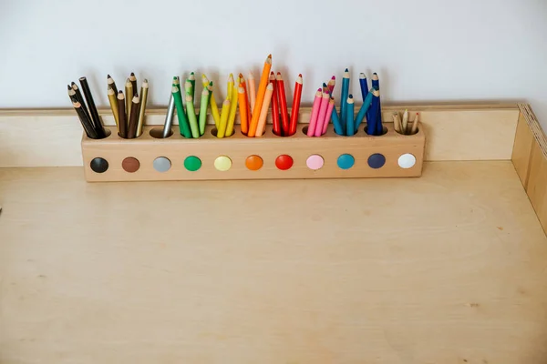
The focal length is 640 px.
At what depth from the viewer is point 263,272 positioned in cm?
79

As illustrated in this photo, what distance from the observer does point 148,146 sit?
918 millimetres

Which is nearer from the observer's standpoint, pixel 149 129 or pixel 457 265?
pixel 457 265

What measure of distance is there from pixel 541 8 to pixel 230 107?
45 cm

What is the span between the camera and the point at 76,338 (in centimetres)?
71

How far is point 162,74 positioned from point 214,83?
77mm

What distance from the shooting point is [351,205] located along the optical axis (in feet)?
2.95

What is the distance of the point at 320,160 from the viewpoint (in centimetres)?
93

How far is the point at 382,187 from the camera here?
931 millimetres

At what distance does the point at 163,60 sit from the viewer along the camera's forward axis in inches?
36.4

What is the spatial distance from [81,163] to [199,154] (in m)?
0.20

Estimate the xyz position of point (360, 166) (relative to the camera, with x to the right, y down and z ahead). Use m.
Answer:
(0.13, -0.02, 0.93)

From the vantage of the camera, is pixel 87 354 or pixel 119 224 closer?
pixel 87 354

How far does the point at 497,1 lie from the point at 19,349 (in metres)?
0.75

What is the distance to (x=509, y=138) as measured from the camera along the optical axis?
0.97 meters

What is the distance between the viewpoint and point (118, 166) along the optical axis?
0.93 metres

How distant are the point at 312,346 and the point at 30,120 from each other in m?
0.54

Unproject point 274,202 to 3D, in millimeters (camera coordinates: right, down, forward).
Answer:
(2, 29, 907)

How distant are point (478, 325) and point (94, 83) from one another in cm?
62

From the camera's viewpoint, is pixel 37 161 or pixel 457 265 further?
pixel 37 161

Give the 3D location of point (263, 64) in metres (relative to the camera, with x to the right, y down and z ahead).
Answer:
(-0.02, -0.17, 0.93)
